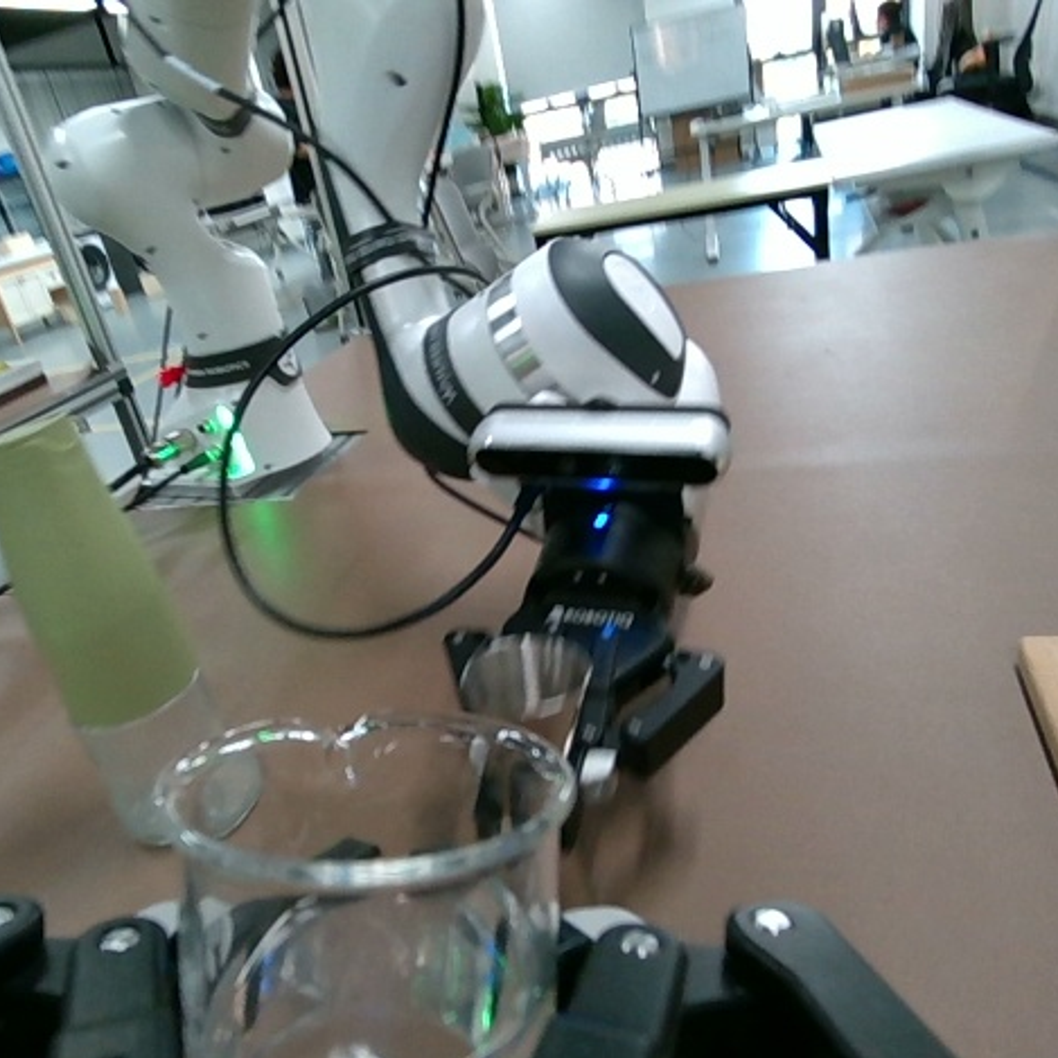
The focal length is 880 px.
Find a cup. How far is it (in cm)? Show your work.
Pixel: (371, 919)
Endpoints: (183, 898), (556, 898)
Apparent size = 556 - 183 = 373 px
True size ~ 4.9 cm
Distance = focal length * true size / apparent size = 880 * 4.9 / 373 = 11.6 cm
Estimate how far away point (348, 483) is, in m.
0.927
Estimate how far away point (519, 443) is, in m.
0.354
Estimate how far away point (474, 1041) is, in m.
0.107
